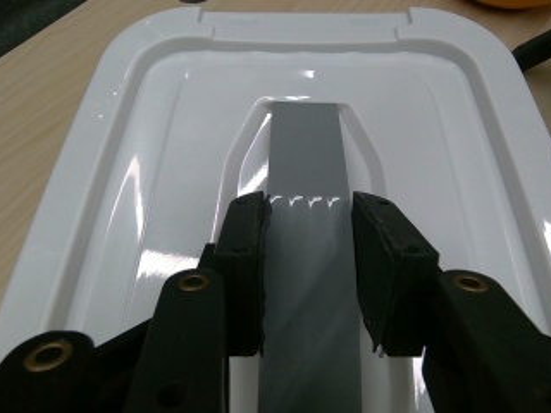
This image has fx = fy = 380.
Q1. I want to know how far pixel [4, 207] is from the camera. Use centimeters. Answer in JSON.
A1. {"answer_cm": 28}

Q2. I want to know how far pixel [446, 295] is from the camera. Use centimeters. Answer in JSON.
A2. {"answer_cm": 7}

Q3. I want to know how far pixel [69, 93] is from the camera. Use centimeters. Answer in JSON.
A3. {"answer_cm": 33}

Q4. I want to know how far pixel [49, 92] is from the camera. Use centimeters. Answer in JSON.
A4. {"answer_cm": 33}

